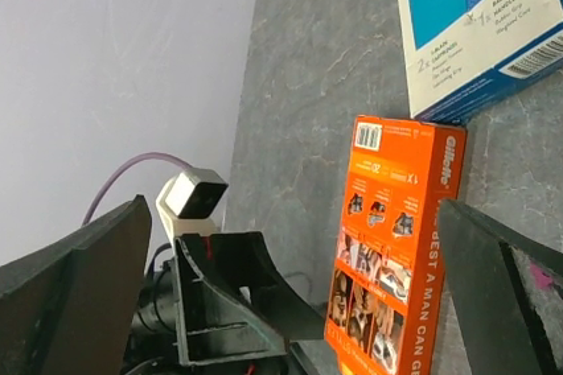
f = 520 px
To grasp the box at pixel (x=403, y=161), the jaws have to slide right.
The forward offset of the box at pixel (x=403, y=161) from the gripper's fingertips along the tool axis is 4.7 in.
